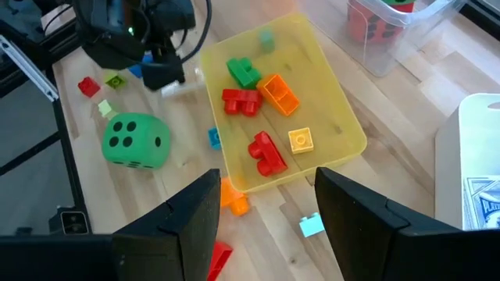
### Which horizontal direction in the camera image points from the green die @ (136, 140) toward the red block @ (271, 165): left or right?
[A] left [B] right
[B]

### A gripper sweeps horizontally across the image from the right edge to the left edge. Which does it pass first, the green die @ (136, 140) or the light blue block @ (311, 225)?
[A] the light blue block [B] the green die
[A]

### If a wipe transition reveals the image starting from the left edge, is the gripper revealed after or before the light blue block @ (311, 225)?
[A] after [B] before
[B]

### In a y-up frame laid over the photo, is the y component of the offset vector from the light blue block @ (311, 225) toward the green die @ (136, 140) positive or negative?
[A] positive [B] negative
[A]

